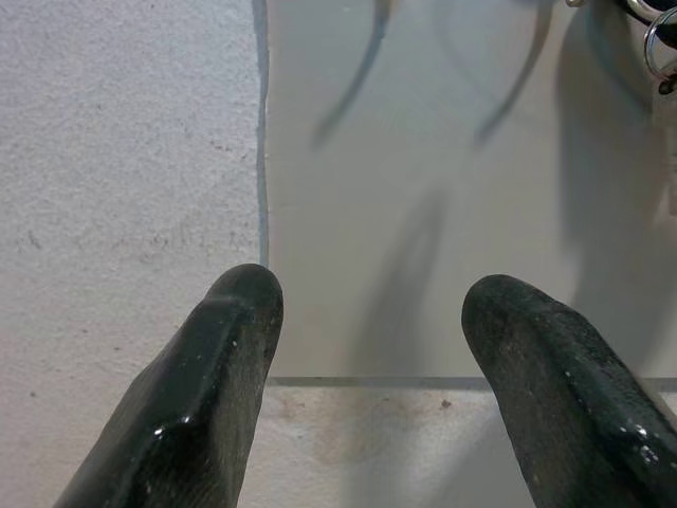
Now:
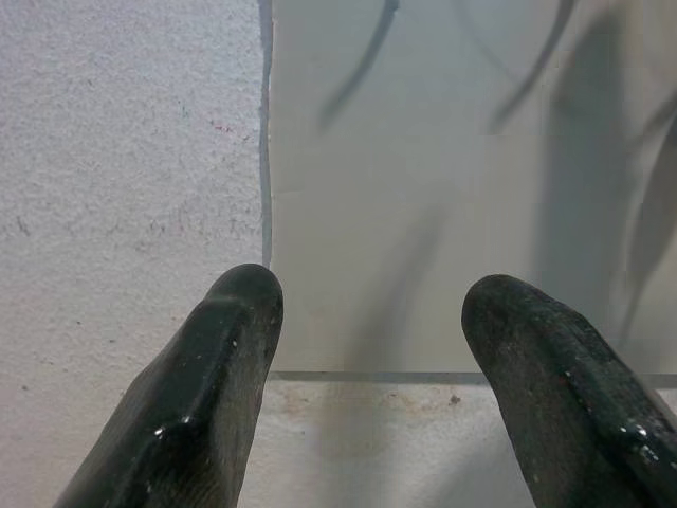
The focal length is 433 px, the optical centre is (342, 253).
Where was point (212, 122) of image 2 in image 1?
[212, 142]
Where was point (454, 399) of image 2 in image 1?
[445, 403]
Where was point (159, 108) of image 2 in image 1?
[163, 129]
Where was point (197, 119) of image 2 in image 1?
[198, 139]
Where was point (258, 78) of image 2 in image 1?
[255, 102]
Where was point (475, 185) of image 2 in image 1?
[460, 199]
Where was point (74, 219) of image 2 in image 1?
[82, 233]
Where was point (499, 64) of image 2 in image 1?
[480, 86]
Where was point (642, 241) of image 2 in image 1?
[620, 251]
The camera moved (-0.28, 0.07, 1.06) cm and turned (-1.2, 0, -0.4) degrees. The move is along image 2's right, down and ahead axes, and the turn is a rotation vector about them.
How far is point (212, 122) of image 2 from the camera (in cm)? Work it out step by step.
Same point in image 1: (212, 142)
Lens distortion: small
With the camera's turn undone = (212, 142) rotated by (1.2, 0, 0.4) degrees = (212, 131)
Parallax in y = 131 − 122 = 9 px, too small to triangulate
Depth ≈ 16.6 cm
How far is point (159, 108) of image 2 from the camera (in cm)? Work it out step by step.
Same point in image 1: (163, 129)
Lens distortion: small
With the camera's turn undone = (163, 129) rotated by (1.2, 0, 0.4) degrees = (163, 118)
Parallax in y = 118 − 108 = 10 px
Pixels from centre = 118 − 253 = -135 px
Depth = (focal length × move down − pixels from centre × move ahead) ÷ parallax = (433 × 0.07 − (-135) × 1.06) ÷ 10 = (30.31 − (-143.1)) ÷ 10 = 173.41 ÷ 10 = 17.3 cm
